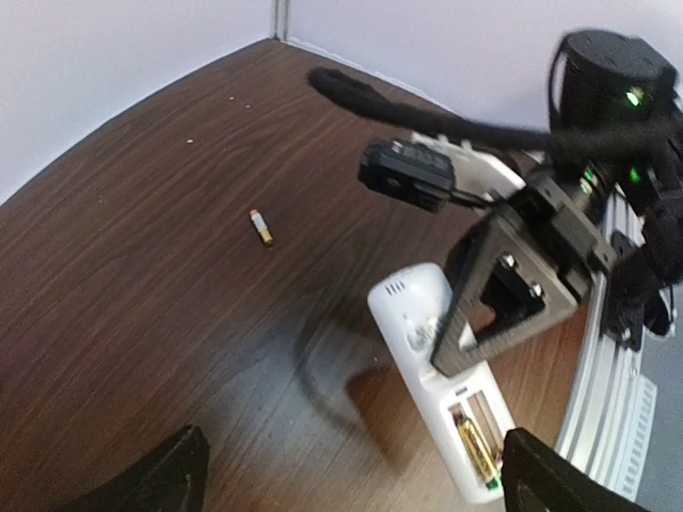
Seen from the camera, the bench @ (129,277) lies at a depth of 12 in.
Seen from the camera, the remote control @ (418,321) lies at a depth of 7 in.
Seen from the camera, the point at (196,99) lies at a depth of 19 in.
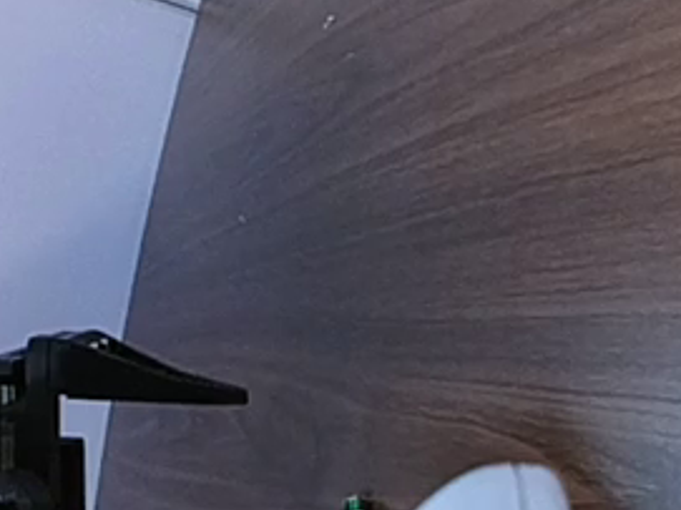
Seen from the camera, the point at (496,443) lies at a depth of 11 in.
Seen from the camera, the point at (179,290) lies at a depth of 26 in.
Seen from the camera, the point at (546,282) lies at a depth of 11 in.
